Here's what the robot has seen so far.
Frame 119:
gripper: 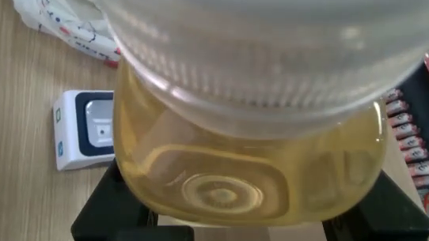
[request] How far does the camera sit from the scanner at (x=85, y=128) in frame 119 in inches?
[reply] 12.5 inches
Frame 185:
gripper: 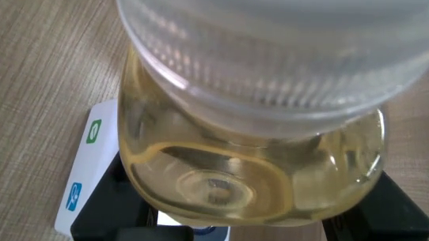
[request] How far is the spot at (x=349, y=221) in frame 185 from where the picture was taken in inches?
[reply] 2.9 inches
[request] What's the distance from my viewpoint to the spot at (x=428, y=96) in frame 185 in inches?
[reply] 15.3 inches
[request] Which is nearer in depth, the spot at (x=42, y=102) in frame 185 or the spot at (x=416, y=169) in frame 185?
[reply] the spot at (x=42, y=102) in frame 185
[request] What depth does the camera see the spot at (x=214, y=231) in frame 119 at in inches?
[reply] 17.2 inches
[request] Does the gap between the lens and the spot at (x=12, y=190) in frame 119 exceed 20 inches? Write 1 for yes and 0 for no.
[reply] 0
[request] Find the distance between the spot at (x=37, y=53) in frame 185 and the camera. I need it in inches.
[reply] 7.4 inches
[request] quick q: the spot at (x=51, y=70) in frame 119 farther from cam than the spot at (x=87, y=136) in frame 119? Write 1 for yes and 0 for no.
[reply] 1
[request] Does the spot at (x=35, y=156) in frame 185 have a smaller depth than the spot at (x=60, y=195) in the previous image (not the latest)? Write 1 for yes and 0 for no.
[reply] 1
